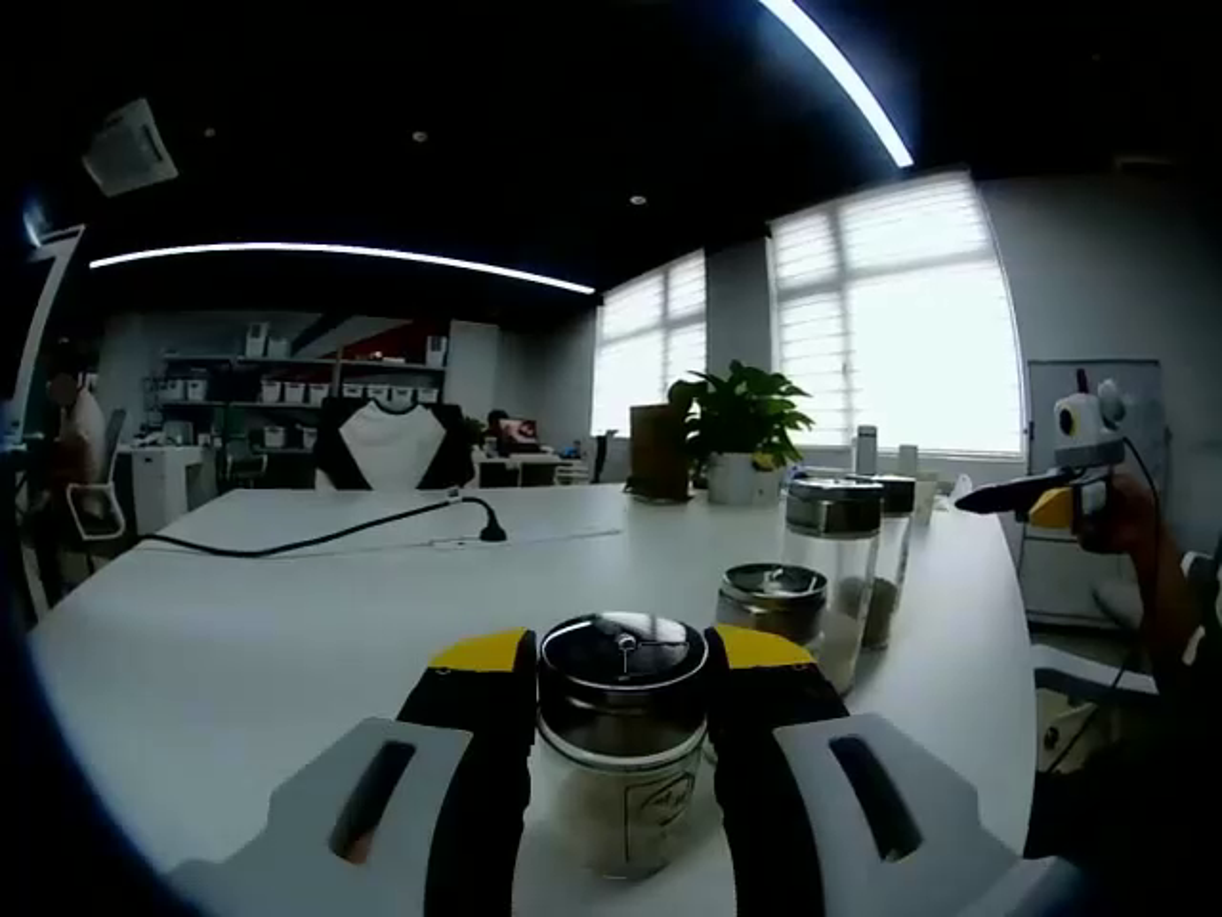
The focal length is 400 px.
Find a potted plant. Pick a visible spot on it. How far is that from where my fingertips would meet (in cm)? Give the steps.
Where the fingertips would meet: pixel (616, 610), depth ≈ 12.4 cm
Potted plant: pixel (739, 415), depth ≈ 96.8 cm
Forward = object depth − fingertip depth = 96.8 − 12.4 = 84.4 cm
Right of the fingertips ≈ 28.8 cm
Down from the fingertips ≈ -14.8 cm
Distance = √(forward² + right² + down²) = √(84.4² + 28.8² + (-14.8)²) = 90.4 cm
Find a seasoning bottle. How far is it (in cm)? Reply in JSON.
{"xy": [833, 516], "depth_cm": 17.8}
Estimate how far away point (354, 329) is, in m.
4.112
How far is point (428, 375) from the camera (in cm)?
465.6
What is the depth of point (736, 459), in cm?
96.2
